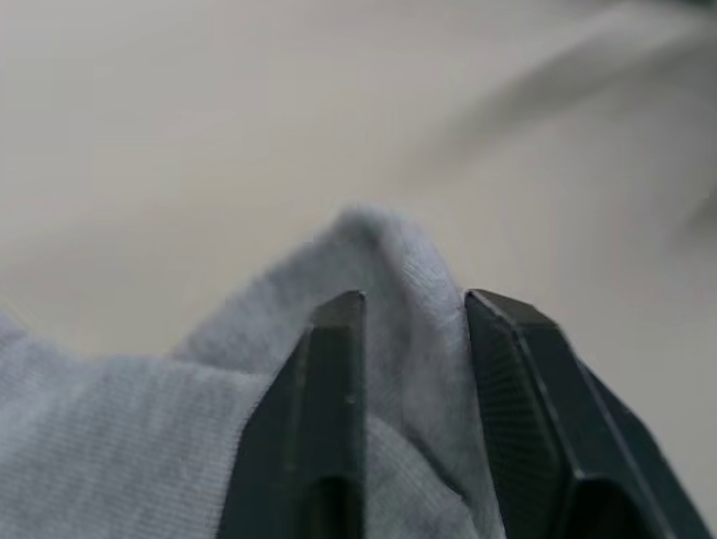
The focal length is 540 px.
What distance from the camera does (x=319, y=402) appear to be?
0.063 meters

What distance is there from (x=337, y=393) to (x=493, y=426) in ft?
0.082

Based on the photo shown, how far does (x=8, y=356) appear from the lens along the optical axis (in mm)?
98

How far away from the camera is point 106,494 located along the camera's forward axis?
0.085 meters

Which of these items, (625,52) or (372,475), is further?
(625,52)

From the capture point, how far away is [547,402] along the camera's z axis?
0.205ft

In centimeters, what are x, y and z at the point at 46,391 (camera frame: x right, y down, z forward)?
(-5.5, 2.1, 9.4)

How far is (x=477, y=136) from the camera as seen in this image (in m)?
0.166

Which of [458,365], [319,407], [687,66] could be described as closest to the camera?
[319,407]

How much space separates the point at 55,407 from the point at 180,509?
0.093 ft

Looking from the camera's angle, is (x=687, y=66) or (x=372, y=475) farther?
(x=687, y=66)

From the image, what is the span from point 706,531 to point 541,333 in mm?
28

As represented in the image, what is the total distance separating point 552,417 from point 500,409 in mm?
13

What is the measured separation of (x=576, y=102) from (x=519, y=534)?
0.497 feet

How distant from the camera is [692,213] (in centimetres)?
15.6

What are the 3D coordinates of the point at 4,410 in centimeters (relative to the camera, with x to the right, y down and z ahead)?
(-6.1, 2.4, 9.2)

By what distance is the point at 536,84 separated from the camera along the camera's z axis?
7.15 inches

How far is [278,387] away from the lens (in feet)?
0.223

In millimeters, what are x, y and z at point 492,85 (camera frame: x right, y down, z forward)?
(45, -62, 179)

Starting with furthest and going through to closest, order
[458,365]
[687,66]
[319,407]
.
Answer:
[687,66] > [458,365] > [319,407]

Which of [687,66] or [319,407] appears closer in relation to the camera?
[319,407]

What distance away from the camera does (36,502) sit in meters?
0.084

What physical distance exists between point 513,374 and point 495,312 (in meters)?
0.012
